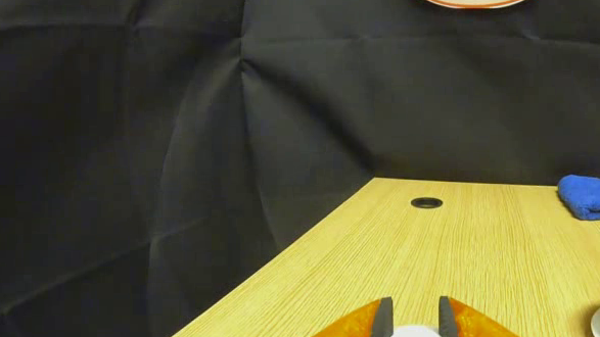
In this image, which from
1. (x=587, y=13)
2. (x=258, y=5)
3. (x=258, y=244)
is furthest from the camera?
(x=258, y=244)

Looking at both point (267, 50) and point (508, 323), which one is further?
point (267, 50)

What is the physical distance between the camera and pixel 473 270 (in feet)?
1.003

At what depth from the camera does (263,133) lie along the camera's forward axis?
70.5 centimetres

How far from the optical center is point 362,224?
48.2 cm

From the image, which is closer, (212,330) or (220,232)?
(212,330)

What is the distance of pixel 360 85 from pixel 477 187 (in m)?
0.333

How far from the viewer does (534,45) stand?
437 mm

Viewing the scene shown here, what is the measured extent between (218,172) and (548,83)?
65.3 cm

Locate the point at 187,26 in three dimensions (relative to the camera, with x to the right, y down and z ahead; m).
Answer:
(-0.219, -0.273, 0.508)

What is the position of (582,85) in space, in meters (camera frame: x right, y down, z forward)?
(0.493, -0.181, 0.408)

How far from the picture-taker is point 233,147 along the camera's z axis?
0.662 m

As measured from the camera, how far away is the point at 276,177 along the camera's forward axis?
28.97 inches

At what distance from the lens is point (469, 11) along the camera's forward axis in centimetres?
47.8

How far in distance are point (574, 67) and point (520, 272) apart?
44.5 cm

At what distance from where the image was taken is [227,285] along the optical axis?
2.080 ft

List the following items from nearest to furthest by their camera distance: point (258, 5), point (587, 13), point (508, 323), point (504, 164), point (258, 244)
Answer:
point (508, 323) < point (587, 13) < point (504, 164) < point (258, 5) < point (258, 244)

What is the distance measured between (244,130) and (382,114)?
11.44 inches

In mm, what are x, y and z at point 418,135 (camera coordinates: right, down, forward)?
(230, -75, 608)

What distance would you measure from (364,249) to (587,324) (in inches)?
10.93

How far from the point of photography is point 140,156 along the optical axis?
0.474 meters

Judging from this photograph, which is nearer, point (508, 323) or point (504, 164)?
point (508, 323)

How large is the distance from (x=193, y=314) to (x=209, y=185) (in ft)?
0.906
